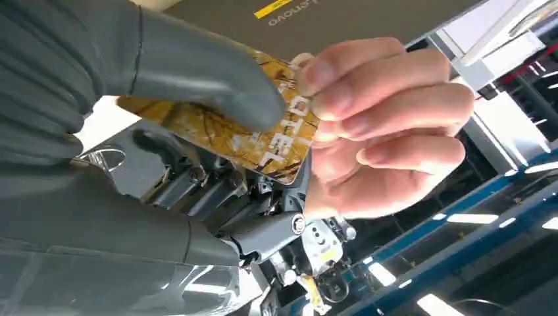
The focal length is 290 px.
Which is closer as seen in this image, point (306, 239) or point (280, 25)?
point (280, 25)

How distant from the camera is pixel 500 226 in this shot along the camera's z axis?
3.89 m

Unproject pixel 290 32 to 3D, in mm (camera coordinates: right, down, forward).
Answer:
(12, -141, 314)

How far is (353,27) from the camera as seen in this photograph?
295 millimetres

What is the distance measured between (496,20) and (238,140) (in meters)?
0.52

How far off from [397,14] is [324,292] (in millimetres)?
2020

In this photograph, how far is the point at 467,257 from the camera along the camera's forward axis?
3898mm

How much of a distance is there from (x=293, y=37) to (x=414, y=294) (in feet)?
14.87

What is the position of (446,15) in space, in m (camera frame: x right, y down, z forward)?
(0.164, -0.142, 0.276)

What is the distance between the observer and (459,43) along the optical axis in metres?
0.52

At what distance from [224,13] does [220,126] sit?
0.29m

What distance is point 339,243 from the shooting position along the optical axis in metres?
2.01

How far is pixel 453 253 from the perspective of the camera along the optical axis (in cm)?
387.7

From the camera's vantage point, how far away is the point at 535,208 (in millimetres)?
3914

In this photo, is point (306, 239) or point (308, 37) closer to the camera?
point (308, 37)

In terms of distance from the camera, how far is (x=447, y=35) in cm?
53.1

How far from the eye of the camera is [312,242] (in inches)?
76.37

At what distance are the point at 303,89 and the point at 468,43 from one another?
529 mm

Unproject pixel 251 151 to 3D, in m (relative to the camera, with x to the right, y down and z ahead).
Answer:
(-0.012, -0.003, 0.121)

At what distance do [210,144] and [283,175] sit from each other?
3.3 cm
